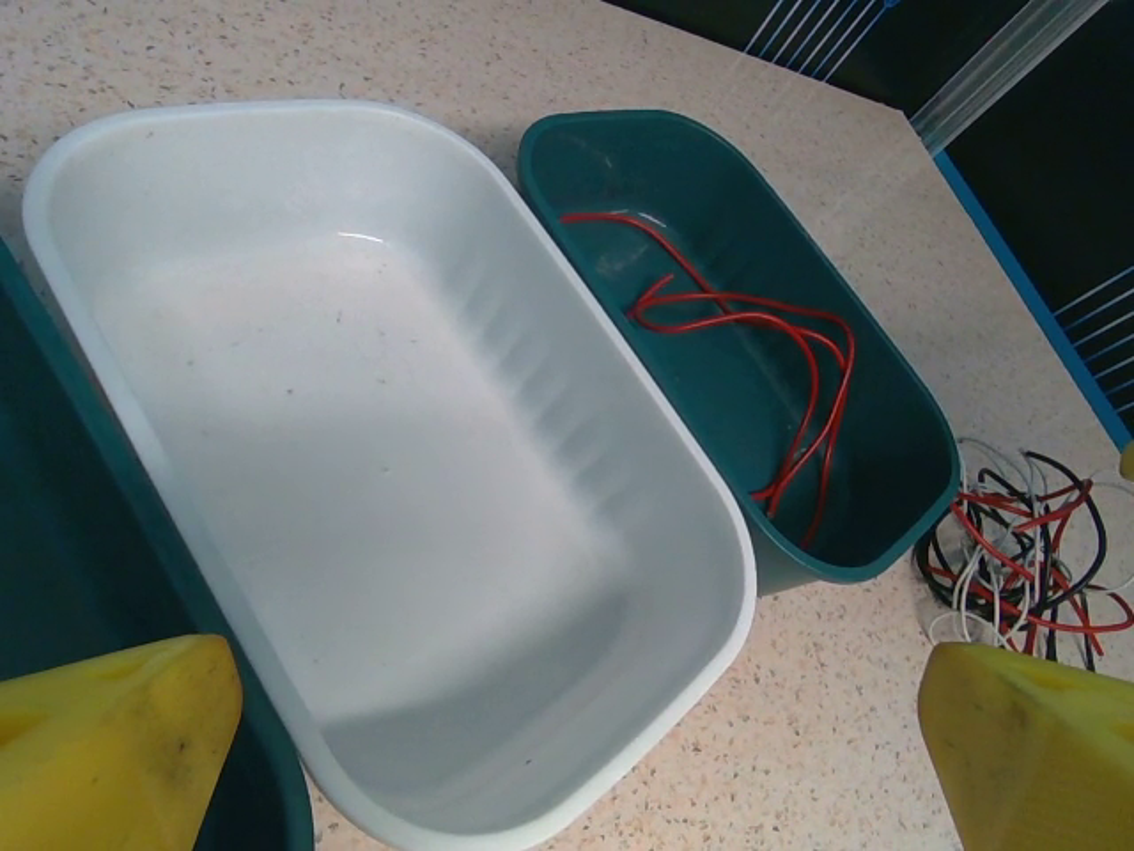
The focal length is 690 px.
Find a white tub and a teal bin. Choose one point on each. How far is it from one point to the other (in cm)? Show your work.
White tub: at (470, 548), depth ≈ 26.3 cm
Teal bin: at (734, 380), depth ≈ 38.2 cm
Gap in the image plane ≈ 14.8 cm
Depth gap = 38.2 - 26.3 = 11.9 cm
Straight-line distance = sqrt(gap in the image plane^2 + depth gap^2) = sqrt(14.8^2 + 11.9^2) = 19.0 cm
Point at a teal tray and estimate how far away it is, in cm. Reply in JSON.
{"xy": [100, 577], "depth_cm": 19.7}
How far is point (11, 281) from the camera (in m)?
0.170
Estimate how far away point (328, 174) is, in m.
0.275
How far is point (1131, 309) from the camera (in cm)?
63.0
